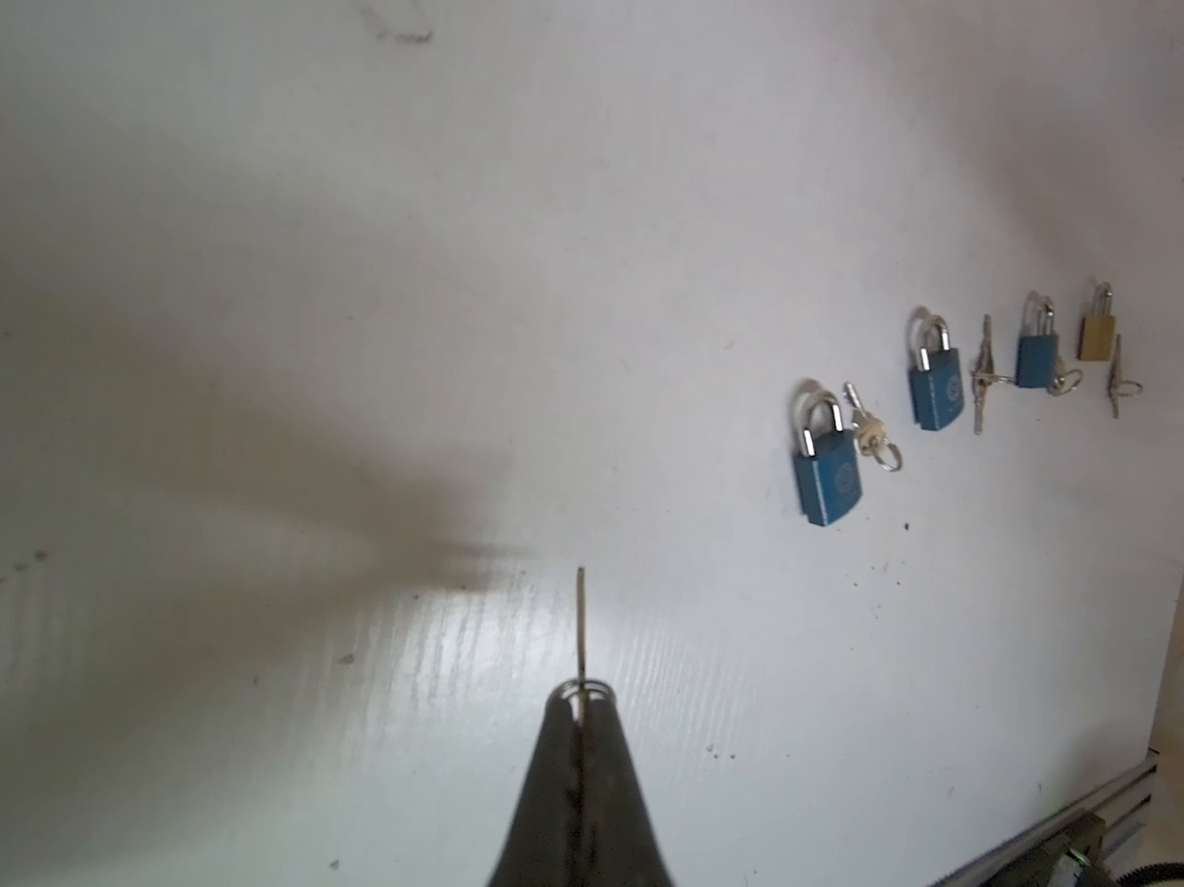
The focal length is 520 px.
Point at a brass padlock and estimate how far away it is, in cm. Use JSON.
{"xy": [1099, 325], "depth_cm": 29.7}
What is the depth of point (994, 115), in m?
0.23
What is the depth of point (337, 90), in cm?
10.0
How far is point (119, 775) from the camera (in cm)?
9.4
